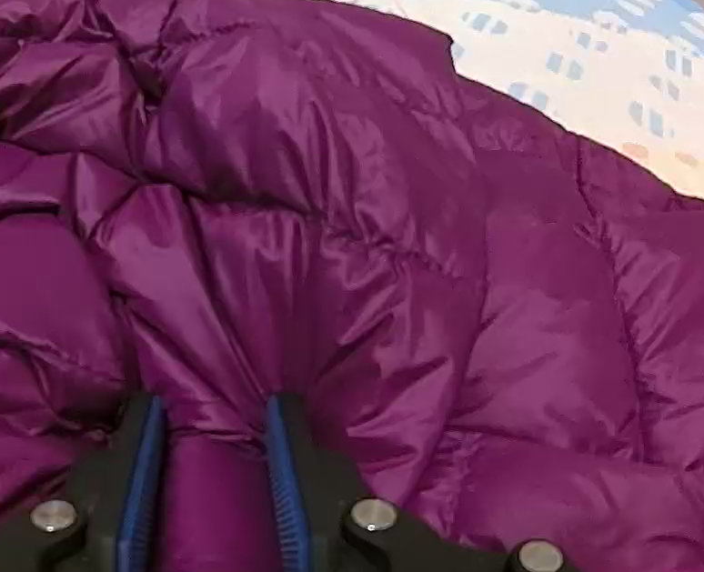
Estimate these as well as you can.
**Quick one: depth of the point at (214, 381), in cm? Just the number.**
11.4

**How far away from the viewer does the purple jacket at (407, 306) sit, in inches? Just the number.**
4.8

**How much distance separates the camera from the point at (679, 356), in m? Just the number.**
0.131

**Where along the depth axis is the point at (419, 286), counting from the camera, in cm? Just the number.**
12.6

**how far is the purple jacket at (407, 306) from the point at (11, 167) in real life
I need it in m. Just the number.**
0.109

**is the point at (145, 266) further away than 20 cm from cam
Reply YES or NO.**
NO.

